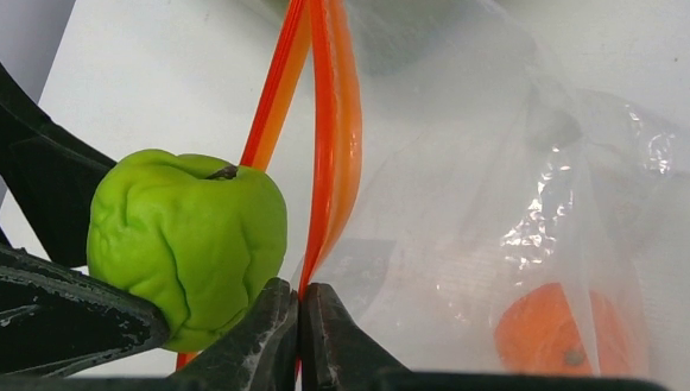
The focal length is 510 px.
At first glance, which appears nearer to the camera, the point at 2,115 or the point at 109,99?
the point at 2,115

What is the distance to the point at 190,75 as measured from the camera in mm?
553

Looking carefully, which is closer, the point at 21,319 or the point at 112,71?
the point at 21,319

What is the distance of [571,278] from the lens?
0.33 meters

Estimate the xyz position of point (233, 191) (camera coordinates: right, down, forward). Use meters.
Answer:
(-0.036, -0.001, 0.164)

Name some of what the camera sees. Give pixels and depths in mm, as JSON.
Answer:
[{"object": "orange fruit", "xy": [557, 332], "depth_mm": 325}]

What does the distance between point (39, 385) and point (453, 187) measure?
37.0 cm

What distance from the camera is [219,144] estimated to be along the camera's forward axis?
0.51 m

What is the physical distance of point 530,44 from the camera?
396mm

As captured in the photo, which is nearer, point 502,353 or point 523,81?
point 502,353

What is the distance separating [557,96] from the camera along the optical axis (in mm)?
375

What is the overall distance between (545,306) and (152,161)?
0.27 metres

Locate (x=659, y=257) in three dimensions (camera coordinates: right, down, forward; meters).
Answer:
(0.190, 0.038, 0.321)

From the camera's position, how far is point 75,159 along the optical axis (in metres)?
0.19

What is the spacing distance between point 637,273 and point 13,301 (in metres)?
0.33

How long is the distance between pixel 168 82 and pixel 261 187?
445 mm

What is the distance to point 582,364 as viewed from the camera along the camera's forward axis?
0.32m

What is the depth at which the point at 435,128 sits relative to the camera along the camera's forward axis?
40.8 centimetres
